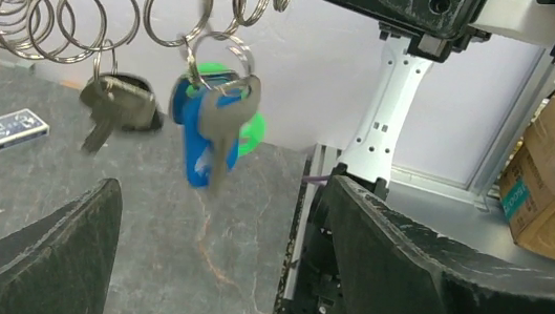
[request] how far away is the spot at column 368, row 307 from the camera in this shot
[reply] 112 mm
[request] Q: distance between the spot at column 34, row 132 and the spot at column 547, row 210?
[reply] 787 mm
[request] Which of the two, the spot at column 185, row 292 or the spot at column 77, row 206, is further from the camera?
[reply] The spot at column 185, row 292
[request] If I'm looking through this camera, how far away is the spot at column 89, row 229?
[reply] 112 mm
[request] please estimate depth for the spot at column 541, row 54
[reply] 728 mm
